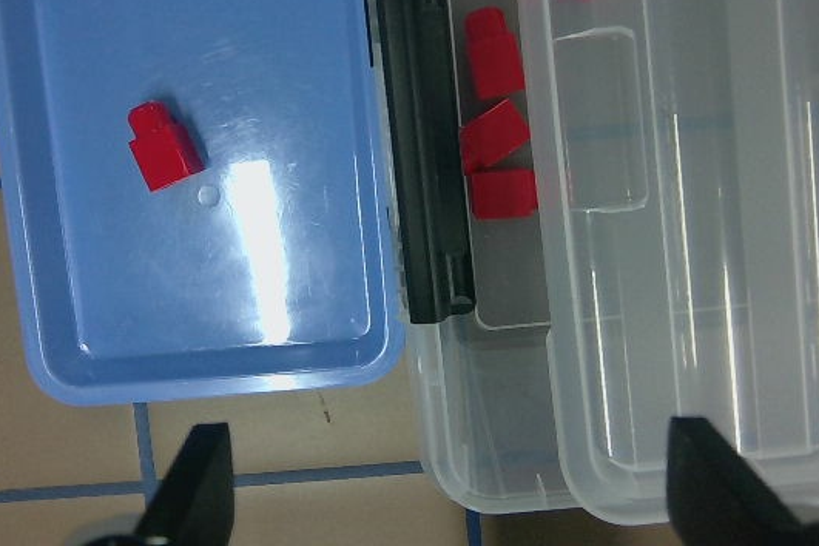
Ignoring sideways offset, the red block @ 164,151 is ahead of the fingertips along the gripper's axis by 12.8 inches.
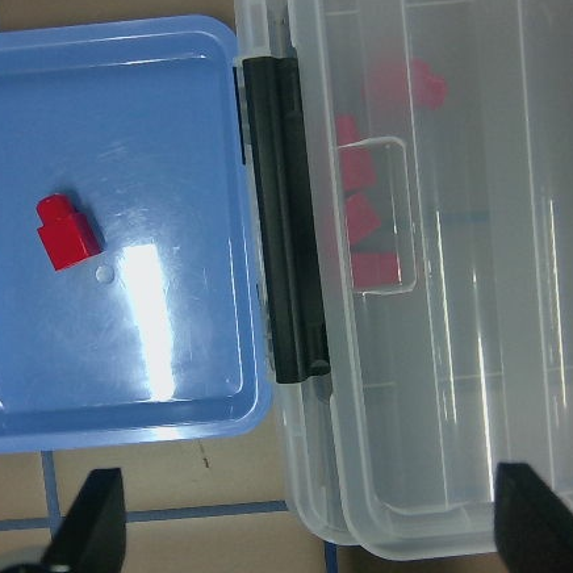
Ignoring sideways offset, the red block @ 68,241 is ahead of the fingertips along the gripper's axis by 12.8 inches.
